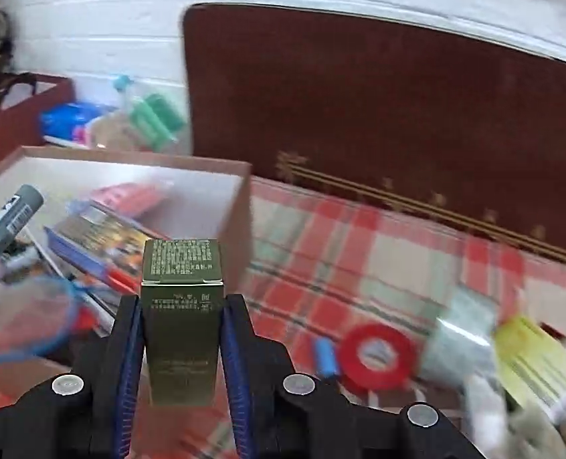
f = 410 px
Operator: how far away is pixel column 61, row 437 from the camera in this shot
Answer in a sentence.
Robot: I'd estimate 60 mm.
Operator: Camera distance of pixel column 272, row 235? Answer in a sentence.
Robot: That's 495 mm.
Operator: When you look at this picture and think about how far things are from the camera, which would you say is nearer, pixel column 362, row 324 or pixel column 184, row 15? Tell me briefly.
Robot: pixel column 362, row 324
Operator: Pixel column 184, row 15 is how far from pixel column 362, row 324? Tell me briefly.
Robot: Somewhere around 470 mm.
